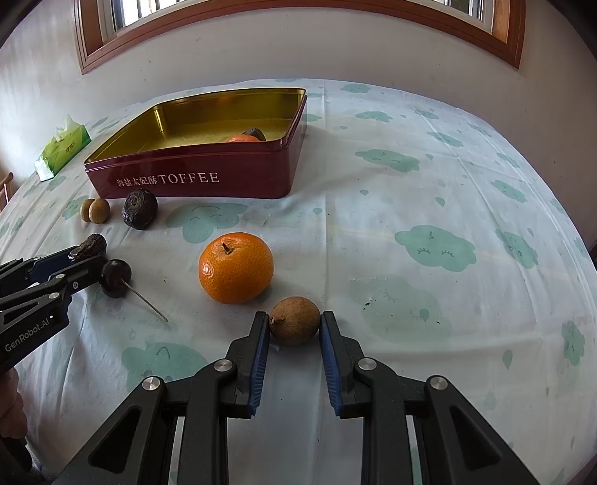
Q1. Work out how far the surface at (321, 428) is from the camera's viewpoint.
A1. approx. 9.0 centimeters

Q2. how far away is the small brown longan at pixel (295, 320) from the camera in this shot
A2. approx. 10.7 centimeters

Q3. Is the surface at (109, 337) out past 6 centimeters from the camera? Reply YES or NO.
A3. YES

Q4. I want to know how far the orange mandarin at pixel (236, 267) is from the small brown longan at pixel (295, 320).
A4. approx. 3.9 centimeters

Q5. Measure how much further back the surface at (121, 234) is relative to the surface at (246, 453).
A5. approx. 9.2 centimeters

